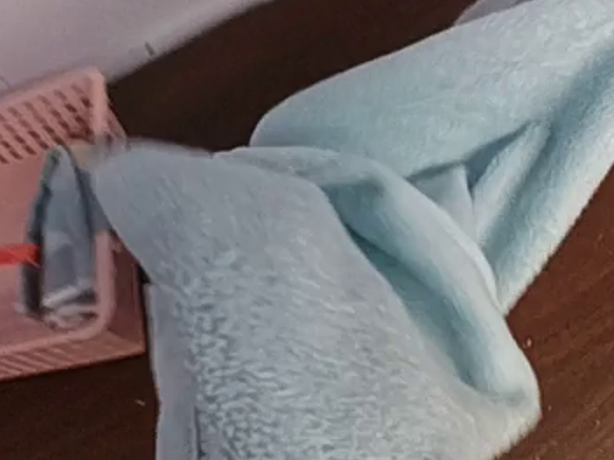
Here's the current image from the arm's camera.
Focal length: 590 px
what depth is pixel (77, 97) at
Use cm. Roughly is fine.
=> 43 cm
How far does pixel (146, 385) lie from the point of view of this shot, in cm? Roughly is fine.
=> 39 cm
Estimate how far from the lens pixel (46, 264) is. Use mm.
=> 384 mm
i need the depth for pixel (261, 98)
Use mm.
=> 478 mm
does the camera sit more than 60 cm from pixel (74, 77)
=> no
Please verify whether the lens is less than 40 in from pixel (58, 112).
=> yes
